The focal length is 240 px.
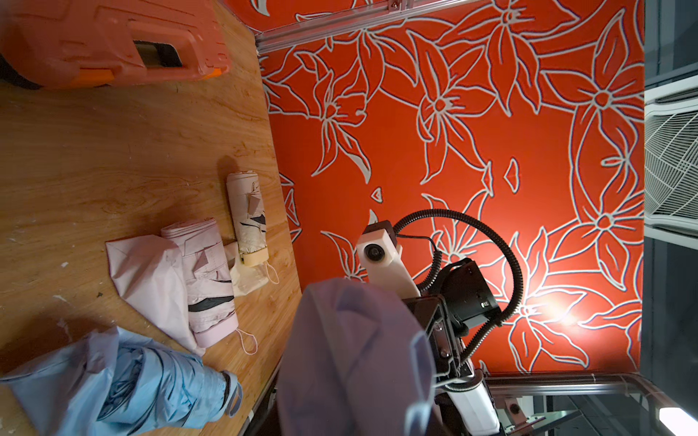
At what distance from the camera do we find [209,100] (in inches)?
16.71

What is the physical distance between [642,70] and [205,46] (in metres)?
0.945

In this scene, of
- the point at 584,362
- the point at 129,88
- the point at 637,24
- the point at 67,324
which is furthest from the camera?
the point at 584,362

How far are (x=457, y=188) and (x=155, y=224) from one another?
66.5cm

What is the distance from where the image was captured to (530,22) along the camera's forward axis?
23.97 inches

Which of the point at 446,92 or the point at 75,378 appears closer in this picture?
the point at 75,378

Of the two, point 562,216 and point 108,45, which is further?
point 562,216

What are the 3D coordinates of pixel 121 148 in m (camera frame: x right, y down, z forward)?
(-0.257, -0.065, 0.271)

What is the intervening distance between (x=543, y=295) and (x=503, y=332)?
0.491ft

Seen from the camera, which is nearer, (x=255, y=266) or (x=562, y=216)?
(x=255, y=266)

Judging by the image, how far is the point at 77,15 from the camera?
0.197m

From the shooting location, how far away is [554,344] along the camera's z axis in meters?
0.713

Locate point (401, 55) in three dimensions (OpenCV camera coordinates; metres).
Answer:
(0.131, -0.392, 0.659)

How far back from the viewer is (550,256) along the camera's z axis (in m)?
0.678

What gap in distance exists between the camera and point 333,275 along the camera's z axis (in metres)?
0.778

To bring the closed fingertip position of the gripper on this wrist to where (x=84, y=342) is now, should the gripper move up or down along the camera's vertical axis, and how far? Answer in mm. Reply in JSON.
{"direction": "down", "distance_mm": 43}

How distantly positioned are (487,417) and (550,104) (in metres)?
0.703

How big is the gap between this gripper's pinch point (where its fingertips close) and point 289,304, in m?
0.578

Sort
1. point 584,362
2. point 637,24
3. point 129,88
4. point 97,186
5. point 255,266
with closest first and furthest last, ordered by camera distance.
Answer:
point 97,186
point 129,88
point 255,266
point 637,24
point 584,362

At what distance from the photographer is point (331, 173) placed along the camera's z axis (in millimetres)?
731

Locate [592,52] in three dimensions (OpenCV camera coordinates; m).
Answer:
(0.587, -0.366, 0.599)

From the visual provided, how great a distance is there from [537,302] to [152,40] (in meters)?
0.961

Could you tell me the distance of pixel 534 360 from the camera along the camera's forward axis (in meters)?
0.728

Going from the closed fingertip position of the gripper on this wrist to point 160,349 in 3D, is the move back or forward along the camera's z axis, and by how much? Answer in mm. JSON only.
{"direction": "forward", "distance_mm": 159}

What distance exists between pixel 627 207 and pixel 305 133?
0.881 meters

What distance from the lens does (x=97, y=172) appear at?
0.246 m

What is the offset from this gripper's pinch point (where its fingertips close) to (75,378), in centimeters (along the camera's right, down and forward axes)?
(-19.8, 6.1, 7.9)
